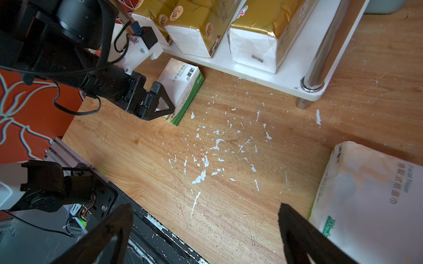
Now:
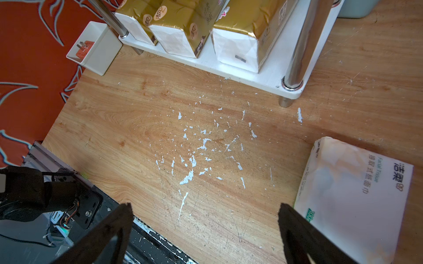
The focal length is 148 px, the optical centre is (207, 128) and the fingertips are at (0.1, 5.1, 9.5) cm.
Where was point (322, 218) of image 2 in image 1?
[344, 227]
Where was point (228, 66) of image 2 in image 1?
[244, 67]
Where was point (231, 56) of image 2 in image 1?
[247, 56]
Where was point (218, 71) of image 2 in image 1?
[233, 71]
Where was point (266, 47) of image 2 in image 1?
[285, 47]
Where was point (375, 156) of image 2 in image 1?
[405, 163]
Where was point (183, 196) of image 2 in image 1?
[195, 196]
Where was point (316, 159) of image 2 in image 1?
[336, 164]
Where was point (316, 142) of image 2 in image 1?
[336, 146]
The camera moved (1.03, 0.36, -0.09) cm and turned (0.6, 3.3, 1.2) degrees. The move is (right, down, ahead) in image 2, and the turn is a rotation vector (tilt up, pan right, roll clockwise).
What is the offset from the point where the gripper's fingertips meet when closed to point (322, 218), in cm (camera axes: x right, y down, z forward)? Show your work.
Same point in image 1: (344, 227)
Lens distortion: small, but non-square pixels can throw off triangulation
Depth by eye ≈ 18.1 cm
Right of the camera ≈ 14.2 cm
Down from the camera ≈ 10.3 cm
From the fingertips = (right, down, depth) - fingertips = (14.2, 10.3, 18.1) - (0.1, 5.1, 9.5) = (14.1, 5.2, 8.6) cm
Between the fingers? no
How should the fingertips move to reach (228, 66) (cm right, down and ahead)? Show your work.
Same point in image 1: (244, 67)
Lens distortion: small
Without the rotation = (244, 67) rotated by (-0.6, -3.3, -1.2) degrees = (234, 69)
Disparity in x = 234 - 228 = 6 px, too small to triangulate
Depth by eye ≈ 28.4 cm
Right of the camera ≈ 4.2 cm
Down from the camera ≈ -11.1 cm
From the fingertips = (right, down, depth) - fingertips = (4.2, -11.1, 28.4) - (0.1, 5.1, 9.5) = (4.1, -16.2, 18.9) cm
Between the fingers? no
